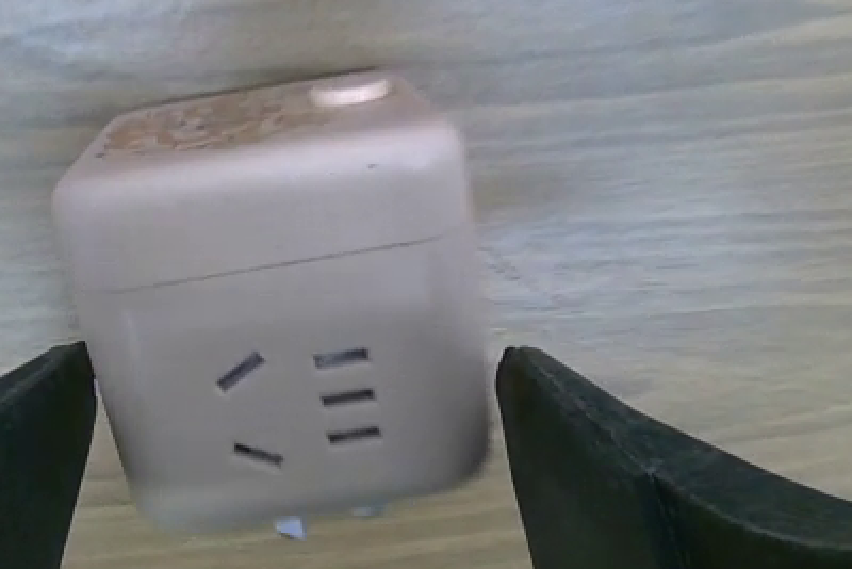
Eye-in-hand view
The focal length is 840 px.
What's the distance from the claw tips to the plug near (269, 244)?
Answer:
0.045 meters
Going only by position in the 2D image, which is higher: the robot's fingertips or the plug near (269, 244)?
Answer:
the plug near (269, 244)
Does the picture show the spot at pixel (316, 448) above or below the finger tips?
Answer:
below
